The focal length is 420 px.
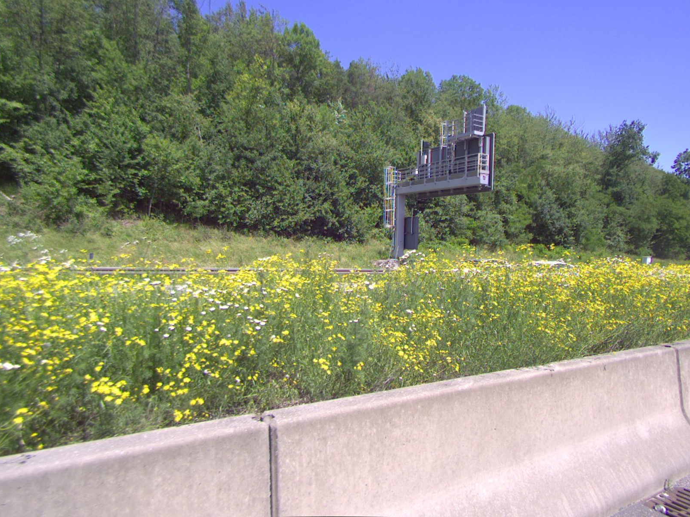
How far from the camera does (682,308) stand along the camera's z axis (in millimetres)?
3945

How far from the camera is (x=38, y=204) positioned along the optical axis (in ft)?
79.5

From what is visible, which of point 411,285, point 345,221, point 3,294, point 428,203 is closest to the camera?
point 3,294

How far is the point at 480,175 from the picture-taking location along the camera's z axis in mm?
26013

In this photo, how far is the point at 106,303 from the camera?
2.24m

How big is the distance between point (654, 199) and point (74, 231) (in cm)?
7888

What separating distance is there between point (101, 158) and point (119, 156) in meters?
1.45

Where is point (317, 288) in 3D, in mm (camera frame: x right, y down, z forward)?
(-223, 229, 3342)

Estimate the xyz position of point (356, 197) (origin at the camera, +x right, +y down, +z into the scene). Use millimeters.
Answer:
(1060, -5462, 39768)

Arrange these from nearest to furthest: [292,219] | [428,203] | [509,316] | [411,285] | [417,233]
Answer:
1. [509,316]
2. [411,285]
3. [292,219]
4. [417,233]
5. [428,203]

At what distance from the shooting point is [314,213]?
1361 inches

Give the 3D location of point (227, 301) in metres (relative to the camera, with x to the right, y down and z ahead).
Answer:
(-0.62, 0.22, 2.23)

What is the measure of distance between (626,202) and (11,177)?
3129 inches

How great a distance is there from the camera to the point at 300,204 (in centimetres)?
3321

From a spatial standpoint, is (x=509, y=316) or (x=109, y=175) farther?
(x=109, y=175)

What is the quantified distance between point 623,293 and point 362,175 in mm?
36716

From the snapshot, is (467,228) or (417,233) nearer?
(417,233)

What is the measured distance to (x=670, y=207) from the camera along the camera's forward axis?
71242 millimetres

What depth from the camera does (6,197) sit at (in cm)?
2705

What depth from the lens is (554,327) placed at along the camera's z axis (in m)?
2.82

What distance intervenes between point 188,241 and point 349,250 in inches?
454

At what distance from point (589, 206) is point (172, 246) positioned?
60.6 m

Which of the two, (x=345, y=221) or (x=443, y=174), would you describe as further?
(x=345, y=221)
